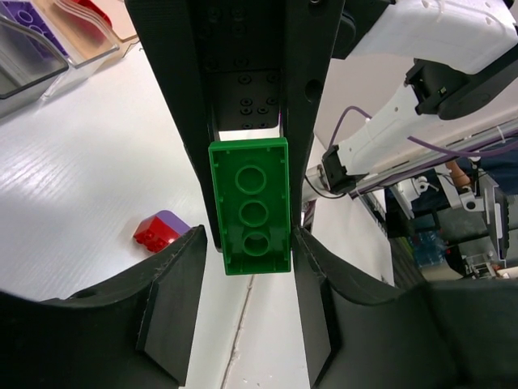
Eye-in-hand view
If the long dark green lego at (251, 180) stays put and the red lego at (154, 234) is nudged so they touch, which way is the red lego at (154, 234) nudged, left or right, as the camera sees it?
Right
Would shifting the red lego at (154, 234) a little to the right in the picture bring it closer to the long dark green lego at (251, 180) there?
Yes
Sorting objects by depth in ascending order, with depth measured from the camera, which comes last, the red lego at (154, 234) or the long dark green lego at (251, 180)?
The red lego
